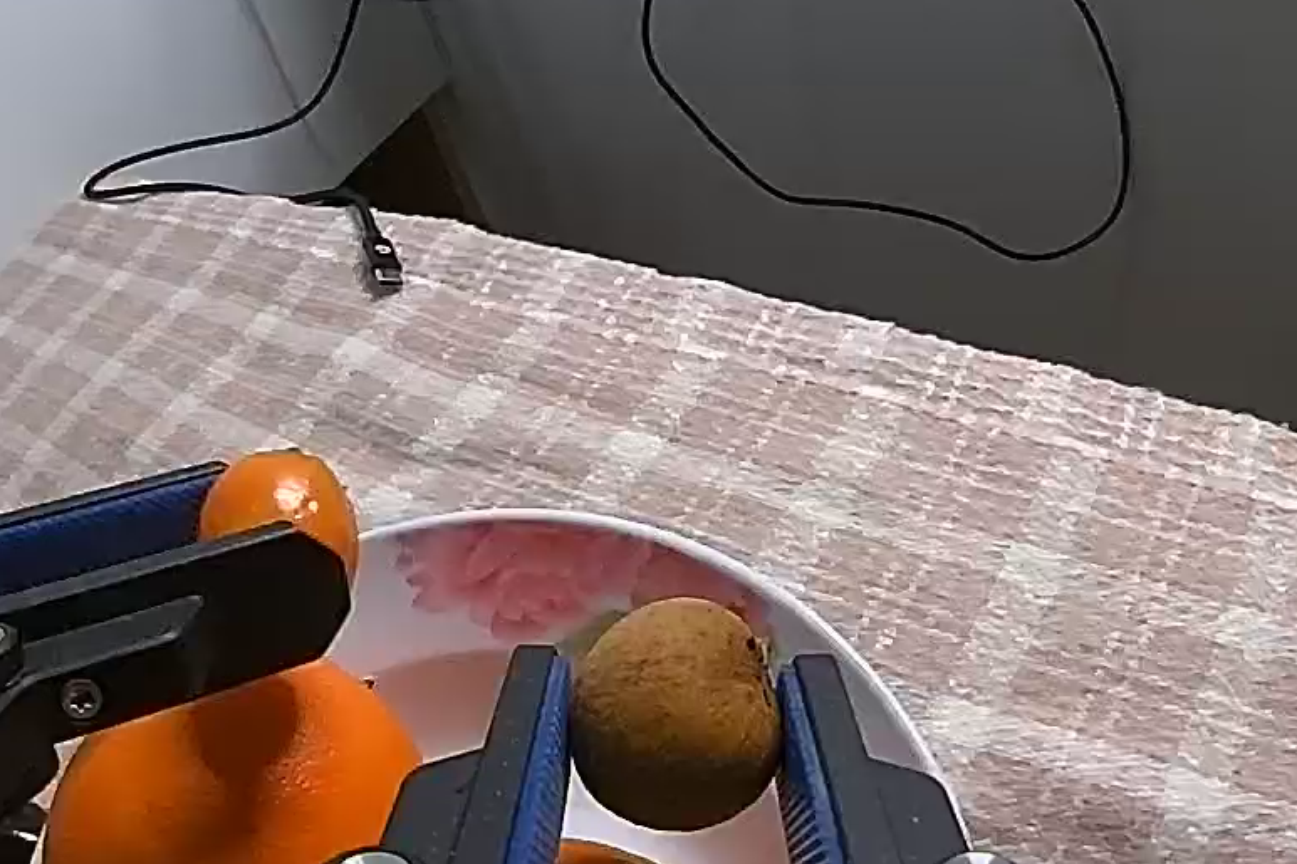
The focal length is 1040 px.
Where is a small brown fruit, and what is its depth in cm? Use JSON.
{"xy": [677, 713], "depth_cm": 10.9}
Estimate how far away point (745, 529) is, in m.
0.227
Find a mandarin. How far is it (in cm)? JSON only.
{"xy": [282, 499], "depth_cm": 13.8}
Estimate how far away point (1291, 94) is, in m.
0.387
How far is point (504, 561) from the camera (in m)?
0.199
